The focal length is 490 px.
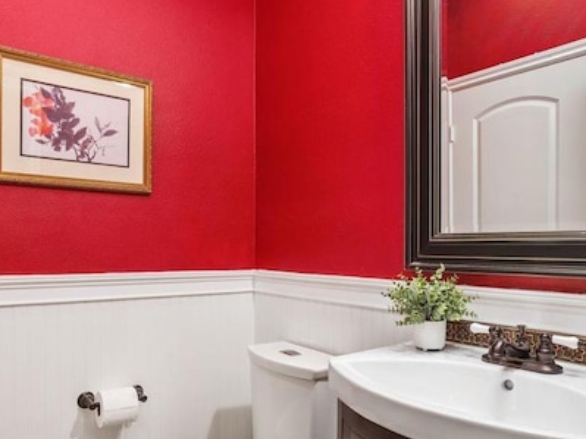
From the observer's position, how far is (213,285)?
1.98m

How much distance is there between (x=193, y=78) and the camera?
1973mm

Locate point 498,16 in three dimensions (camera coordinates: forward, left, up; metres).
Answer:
(1.37, -0.55, 0.55)

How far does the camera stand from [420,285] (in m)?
1.31

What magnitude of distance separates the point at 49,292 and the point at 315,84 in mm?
1200

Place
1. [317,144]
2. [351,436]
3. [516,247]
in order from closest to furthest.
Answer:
[351,436], [516,247], [317,144]

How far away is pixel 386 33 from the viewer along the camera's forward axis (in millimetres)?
1599

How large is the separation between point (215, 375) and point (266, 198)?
2.52 ft

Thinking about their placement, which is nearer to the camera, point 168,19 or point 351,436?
point 351,436

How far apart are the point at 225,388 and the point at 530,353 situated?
1.26 metres

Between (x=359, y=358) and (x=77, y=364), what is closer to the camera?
(x=359, y=358)

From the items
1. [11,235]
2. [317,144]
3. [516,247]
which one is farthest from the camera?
[317,144]

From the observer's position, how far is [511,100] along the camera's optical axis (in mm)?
1328

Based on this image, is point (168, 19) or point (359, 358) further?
point (168, 19)

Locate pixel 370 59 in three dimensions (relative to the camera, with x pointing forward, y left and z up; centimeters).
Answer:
(165, -26, 53)

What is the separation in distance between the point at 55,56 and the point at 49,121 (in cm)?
22

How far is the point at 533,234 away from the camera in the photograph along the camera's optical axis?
1.22 metres

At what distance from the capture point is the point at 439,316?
127 cm

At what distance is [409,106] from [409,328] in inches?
26.1

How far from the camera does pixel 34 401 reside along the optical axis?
1519 millimetres

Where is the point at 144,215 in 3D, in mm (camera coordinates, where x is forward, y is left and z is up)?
(1809, 559, 15)

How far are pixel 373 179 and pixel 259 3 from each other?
3.47 feet

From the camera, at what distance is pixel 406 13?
152 cm
